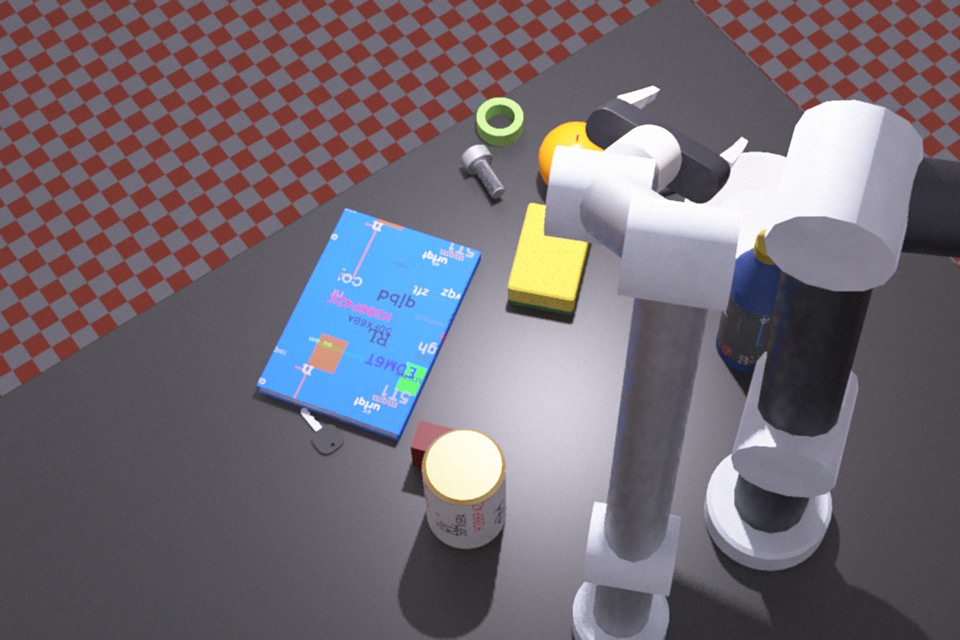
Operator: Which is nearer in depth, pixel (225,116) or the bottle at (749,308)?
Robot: bottle at (749,308)
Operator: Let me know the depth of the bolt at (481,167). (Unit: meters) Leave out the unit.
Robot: 1.8
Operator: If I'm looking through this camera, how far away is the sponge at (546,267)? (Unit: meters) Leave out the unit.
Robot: 1.7
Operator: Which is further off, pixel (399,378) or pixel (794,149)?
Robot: pixel (399,378)
